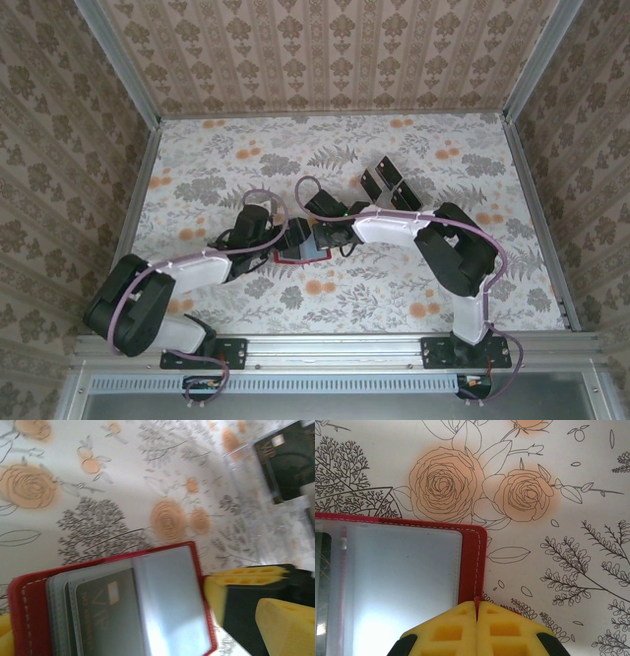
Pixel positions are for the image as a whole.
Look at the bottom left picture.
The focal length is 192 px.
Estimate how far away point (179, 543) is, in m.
0.172
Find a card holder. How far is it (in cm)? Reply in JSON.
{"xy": [29, 616], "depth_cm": 7.3}
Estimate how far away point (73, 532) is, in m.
0.123
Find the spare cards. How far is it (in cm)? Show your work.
Location: (288, 462)
Edge pixels: (279, 430), (300, 488)
Size in pixels = √((300 − 279)² + (488 − 430)²) = 62 px
Actual size ≈ 7.4 cm
Depth = focal length × actual size / size in pixels = 192 × 7.4 / 62 = 22.9 cm
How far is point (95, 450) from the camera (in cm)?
14.0
